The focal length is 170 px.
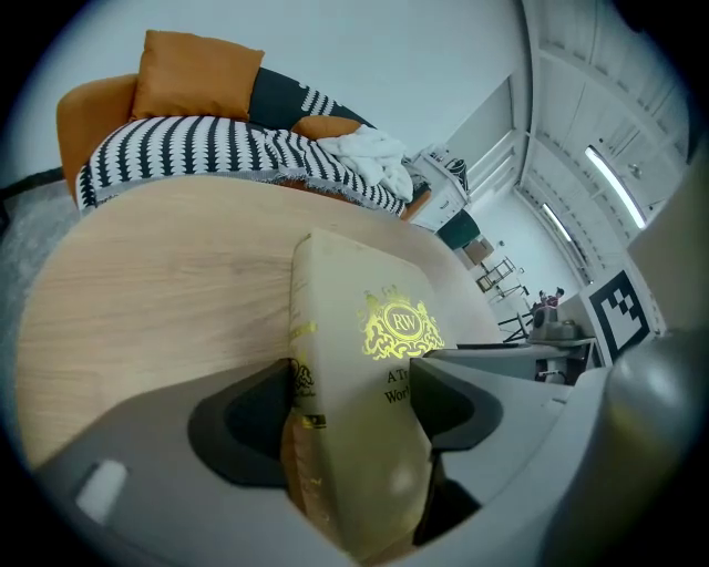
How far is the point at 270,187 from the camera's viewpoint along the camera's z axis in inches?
8.24

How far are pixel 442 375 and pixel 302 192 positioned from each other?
0.971 feet

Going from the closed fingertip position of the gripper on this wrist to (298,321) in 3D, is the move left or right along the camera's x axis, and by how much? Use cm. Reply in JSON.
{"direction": "left", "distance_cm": 3.8}

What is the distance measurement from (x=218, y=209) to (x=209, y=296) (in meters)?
0.100

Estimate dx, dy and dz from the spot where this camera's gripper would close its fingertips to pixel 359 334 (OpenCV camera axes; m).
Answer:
(-0.004, -0.021, -0.015)

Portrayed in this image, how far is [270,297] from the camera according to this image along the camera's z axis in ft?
0.401

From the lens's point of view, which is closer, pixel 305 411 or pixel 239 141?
pixel 305 411

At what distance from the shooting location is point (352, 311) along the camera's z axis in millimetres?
100

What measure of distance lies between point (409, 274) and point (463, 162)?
2164 millimetres

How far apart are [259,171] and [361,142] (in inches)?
23.81

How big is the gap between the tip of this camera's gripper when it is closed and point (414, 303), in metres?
0.057

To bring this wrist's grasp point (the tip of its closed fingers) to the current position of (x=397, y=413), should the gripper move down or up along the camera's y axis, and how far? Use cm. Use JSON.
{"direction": "down", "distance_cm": 2.1}

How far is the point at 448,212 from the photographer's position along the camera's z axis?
1.807 metres

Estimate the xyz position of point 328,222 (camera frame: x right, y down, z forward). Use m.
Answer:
(-0.034, -0.084, 0.232)

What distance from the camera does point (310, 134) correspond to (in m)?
0.678

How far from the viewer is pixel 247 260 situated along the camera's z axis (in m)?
0.128

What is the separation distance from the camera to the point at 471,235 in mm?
2524

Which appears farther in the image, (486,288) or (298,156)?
(486,288)

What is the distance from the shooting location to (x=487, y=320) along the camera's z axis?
0.431 m

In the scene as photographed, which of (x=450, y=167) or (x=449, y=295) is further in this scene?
(x=450, y=167)

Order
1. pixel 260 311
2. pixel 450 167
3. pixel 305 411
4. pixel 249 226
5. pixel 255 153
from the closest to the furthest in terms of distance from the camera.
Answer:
1. pixel 305 411
2. pixel 260 311
3. pixel 249 226
4. pixel 255 153
5. pixel 450 167

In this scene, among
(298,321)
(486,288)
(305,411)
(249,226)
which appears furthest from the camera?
(486,288)

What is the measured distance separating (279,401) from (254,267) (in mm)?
105

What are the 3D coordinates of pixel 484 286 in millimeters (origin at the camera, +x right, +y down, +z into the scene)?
(2523, 113, 2705)

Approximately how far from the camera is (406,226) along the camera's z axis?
0.440m

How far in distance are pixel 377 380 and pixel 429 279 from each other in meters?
0.277

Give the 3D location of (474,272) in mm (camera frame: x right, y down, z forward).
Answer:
(2794, -169, 3324)
